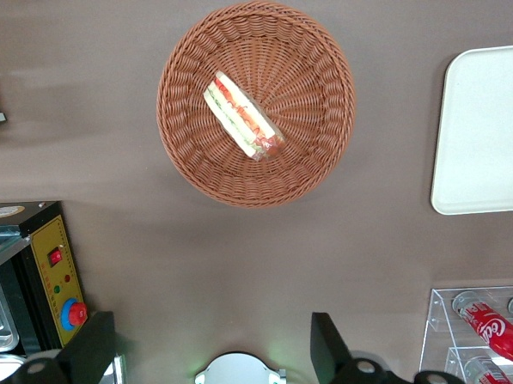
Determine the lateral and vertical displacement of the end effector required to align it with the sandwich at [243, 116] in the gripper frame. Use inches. The alignment correction needed for the sandwich at [243, 116] in the end effector's frame is 0.7 inches to the right and 5.1 inches up.
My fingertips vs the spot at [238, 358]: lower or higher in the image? In the image, the fingertips appear higher than the spot at [238, 358].
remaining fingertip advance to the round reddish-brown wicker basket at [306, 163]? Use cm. 39.6 centimeters in the pointing direction.
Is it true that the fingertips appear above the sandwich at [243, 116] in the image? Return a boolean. False.
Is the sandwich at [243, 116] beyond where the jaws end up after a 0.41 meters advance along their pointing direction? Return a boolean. false
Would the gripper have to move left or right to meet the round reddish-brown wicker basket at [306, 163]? For the round reddish-brown wicker basket at [306, 163], it's right.
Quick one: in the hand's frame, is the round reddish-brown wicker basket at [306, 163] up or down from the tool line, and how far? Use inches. In gripper coordinates, the vertical correction needed to align with the round reddish-brown wicker basket at [306, 163] is 2.5 inches up.
